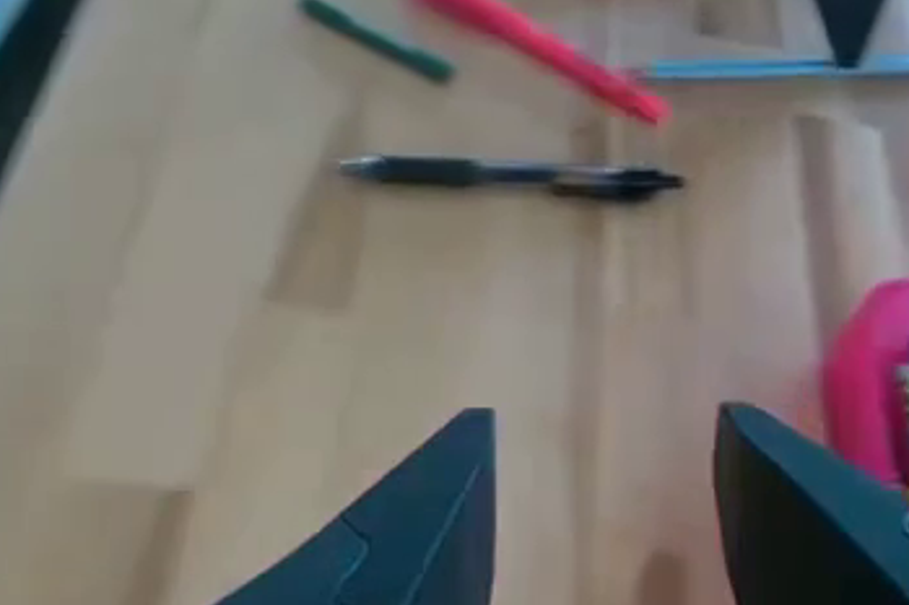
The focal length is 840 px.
> What's the approach-axis offset to the short green pencil from the fingertips?
0.276 m
> Work out how far left or right the short green pencil is from the claw.
0.060 m to the left
> Is the gripper going to be short of the black pen at x=624, y=185 even after moving 0.44 m in the direction it points?
no
> Could you tell me how far to the left or right the black pen at x=624, y=185 is from the fingers?
0.031 m to the right
